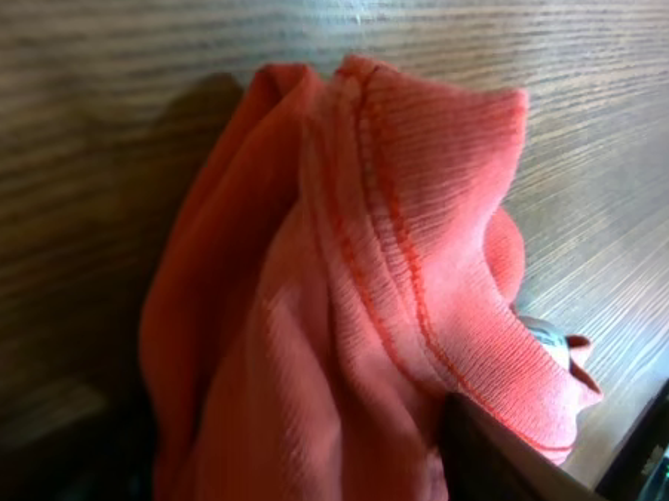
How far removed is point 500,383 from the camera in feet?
0.31

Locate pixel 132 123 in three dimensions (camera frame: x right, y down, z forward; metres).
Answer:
(-0.034, -0.021, 0.078)

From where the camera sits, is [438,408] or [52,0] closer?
[52,0]

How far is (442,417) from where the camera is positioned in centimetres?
9.1

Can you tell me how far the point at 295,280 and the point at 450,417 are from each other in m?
0.04

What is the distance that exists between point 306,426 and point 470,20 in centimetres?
11.7

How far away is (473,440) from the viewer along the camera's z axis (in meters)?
0.08

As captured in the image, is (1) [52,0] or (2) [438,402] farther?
(2) [438,402]

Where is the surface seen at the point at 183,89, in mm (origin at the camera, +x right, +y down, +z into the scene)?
(-27, -28, 83)

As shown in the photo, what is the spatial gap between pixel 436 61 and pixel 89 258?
0.10m

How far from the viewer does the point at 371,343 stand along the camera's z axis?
0.250ft

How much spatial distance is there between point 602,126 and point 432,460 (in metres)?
0.19

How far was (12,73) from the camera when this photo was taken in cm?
6.4

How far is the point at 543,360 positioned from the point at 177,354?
7.1cm

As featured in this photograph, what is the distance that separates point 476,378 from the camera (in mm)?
90

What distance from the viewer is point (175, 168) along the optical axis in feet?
0.28

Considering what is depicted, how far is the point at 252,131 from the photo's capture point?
0.261 feet

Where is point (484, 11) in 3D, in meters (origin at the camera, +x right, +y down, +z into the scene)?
(0.042, -0.068, 0.137)

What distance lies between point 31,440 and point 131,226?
0.04 metres

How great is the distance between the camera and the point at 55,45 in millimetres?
67
